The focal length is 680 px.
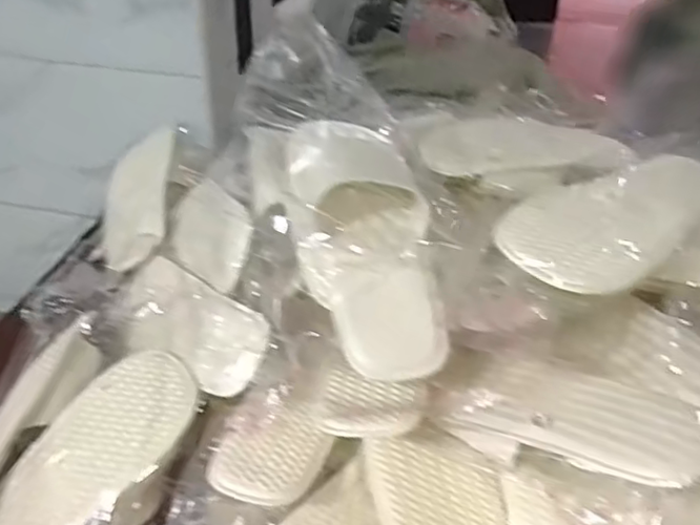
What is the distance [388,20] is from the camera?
96.14 inches

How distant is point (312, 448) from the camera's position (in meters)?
0.512

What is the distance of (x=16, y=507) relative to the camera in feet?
1.725

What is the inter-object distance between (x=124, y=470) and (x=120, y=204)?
1.182 feet

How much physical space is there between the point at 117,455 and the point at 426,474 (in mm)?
241

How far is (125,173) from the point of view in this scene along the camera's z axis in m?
0.839

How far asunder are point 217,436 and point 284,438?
0.053 meters

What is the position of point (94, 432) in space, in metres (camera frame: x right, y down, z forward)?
(-0.206, 0.137, 0.544)

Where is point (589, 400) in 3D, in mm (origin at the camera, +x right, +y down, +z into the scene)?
(157, 91, 444)

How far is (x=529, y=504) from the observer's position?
1.678ft

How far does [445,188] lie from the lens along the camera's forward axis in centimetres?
57.5

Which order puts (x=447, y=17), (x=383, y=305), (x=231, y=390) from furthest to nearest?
(x=447, y=17), (x=231, y=390), (x=383, y=305)

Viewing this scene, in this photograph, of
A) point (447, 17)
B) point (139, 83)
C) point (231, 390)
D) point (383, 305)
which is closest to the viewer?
point (383, 305)

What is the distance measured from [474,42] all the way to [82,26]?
1.253 meters

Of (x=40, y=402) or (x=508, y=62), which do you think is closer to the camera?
(x=40, y=402)

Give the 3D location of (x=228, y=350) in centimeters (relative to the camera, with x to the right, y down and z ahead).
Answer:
(-10.1, 7.3, 56.1)

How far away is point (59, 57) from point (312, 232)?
5.859 ft

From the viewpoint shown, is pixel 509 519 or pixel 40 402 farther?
pixel 40 402

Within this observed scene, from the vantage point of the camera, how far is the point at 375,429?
0.457 m

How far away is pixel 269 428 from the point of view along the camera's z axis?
1.714 feet

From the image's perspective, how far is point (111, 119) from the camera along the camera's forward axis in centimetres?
214.6

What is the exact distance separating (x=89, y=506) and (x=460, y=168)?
40.3 cm
